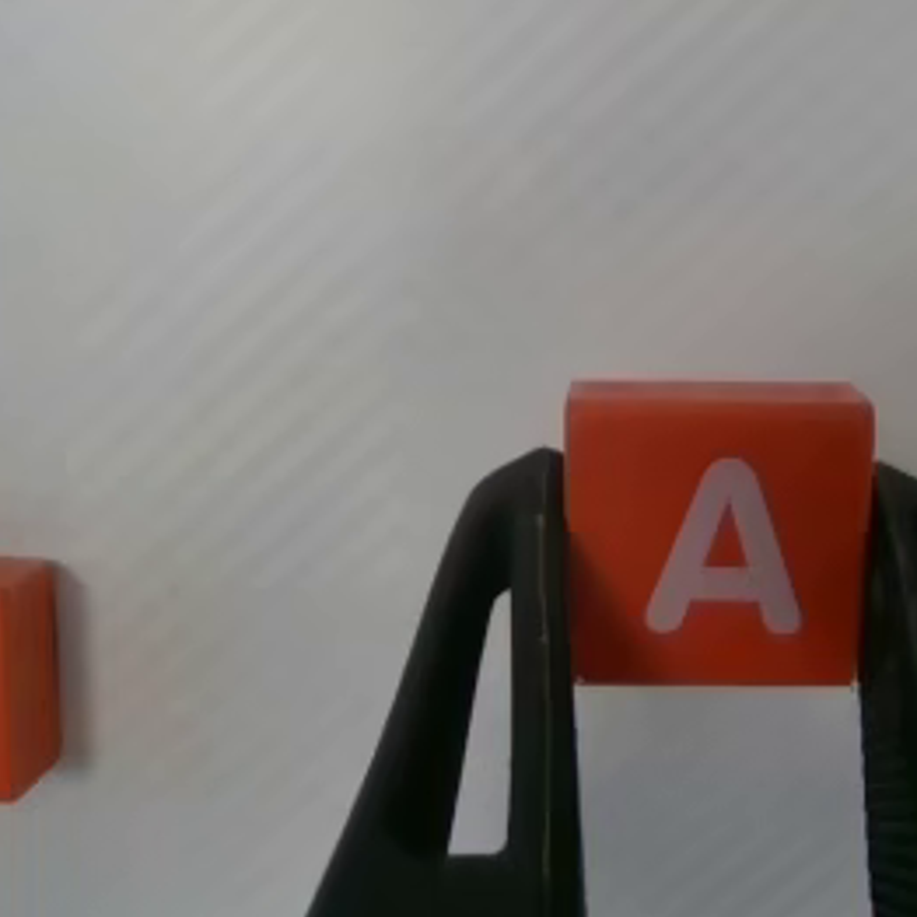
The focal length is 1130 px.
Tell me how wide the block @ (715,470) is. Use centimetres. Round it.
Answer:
3 cm
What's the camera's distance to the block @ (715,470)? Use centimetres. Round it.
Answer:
11 cm
